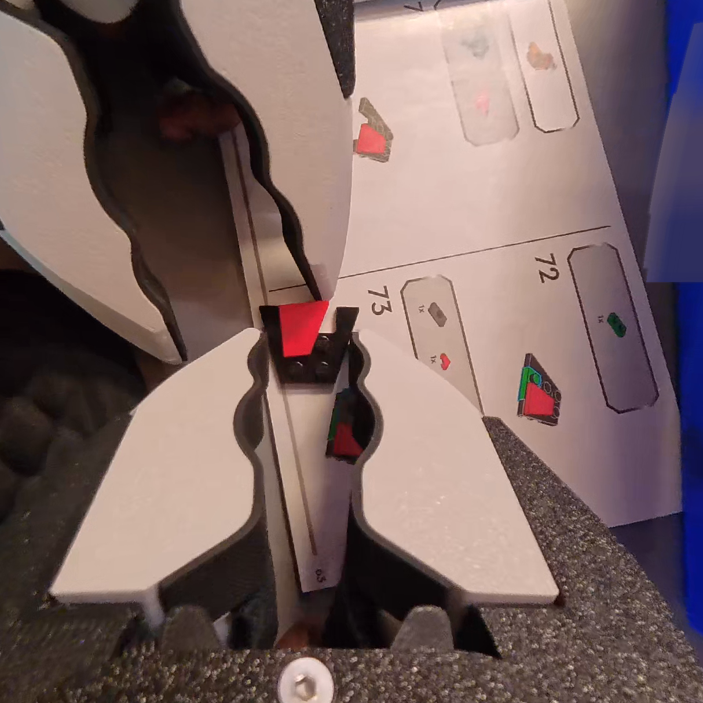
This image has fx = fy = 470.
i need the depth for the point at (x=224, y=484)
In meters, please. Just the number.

0.076

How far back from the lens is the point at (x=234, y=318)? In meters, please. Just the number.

0.149

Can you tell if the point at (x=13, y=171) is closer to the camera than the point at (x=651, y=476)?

Yes.

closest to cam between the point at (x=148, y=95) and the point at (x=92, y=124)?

point at (x=92, y=124)

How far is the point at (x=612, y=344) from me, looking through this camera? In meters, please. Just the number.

0.159

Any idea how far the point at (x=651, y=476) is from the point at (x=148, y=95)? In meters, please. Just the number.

0.206

